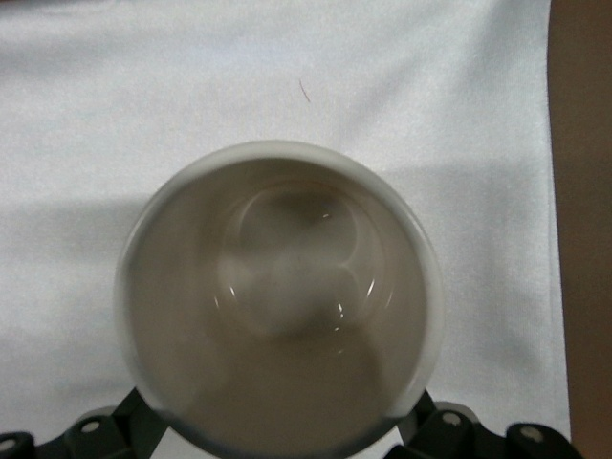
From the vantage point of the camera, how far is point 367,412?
118 mm

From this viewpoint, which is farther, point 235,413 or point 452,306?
point 452,306

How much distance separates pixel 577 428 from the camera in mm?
187

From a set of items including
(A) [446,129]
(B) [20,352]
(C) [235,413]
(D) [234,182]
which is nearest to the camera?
(C) [235,413]

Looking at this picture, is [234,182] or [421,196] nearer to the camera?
[234,182]

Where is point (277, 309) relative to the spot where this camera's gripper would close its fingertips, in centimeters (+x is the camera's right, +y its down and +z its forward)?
(-0.4, -2.1, 2.0)

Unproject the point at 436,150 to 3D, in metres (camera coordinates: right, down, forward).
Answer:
(0.062, -0.039, 0.179)

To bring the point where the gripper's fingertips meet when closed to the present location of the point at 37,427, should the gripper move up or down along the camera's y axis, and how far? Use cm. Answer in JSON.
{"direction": "down", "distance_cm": 4.8}

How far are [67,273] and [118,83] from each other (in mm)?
104

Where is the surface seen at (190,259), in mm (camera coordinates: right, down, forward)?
(-48, 12, 153)

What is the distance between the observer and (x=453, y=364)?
0.18 meters

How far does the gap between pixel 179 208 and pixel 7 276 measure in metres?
0.14

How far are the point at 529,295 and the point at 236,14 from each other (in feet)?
0.65

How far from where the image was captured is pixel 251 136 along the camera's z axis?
0.19 m

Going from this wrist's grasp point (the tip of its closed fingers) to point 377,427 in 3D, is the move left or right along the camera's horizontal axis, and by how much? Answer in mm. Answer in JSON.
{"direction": "right", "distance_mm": 32}

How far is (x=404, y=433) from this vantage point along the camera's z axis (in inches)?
4.93

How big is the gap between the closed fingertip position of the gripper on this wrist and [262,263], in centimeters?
4.9

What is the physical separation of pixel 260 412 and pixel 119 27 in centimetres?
19.5

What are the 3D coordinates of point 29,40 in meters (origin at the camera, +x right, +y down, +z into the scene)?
(-0.145, -0.099, 0.191)

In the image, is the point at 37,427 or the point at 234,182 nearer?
the point at 234,182

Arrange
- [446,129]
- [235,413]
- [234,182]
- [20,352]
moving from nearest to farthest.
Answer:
[235,413]
[234,182]
[446,129]
[20,352]

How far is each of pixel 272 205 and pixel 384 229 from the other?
0.06m

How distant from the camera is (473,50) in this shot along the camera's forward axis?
0.571ft

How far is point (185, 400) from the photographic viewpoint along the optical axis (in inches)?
4.62

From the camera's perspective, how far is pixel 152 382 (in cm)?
11.2

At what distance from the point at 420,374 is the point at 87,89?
0.21 metres

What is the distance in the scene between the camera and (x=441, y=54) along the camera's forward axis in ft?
0.58
